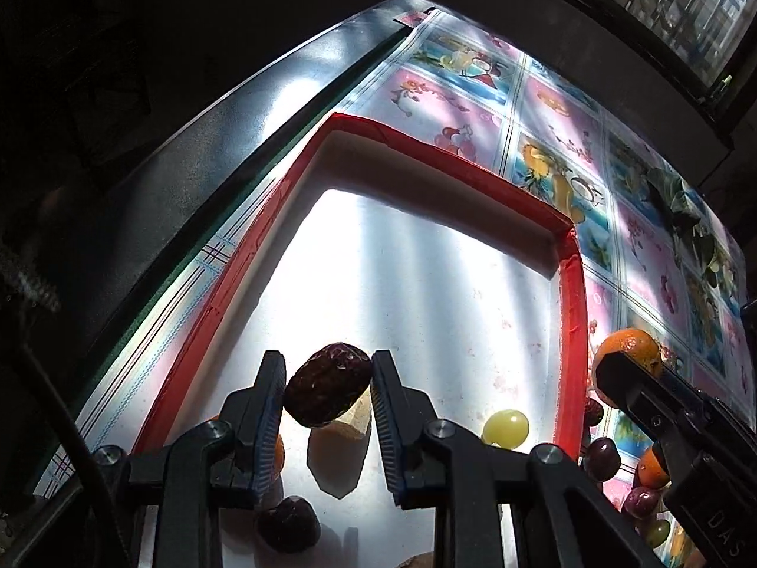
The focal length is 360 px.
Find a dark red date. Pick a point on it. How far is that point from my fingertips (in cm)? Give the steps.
Where the fingertips would meet: at (326, 361), depth ≈ 13.1 cm
Dark red date: at (327, 393), depth ≈ 10.9 cm
Forward = object depth - fingertip depth = 10.9 - 13.1 = -2.2 cm
Right of the fingertips ≈ 0.0 cm
Down from the fingertips ≈ 0.5 cm
Straight-line distance = sqrt(forward^2 + right^2 + down^2) = sqrt((-2.2)^2 + 0.0^2 + 0.5^2) = 2.3 cm
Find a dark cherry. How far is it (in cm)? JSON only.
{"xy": [289, 522], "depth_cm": 11.8}
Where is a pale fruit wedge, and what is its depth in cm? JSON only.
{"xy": [352, 422], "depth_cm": 14.1}
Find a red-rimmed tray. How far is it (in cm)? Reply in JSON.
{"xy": [450, 163], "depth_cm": 23.5}
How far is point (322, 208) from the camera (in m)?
0.225
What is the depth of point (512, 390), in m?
0.186
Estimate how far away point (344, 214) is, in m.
0.226
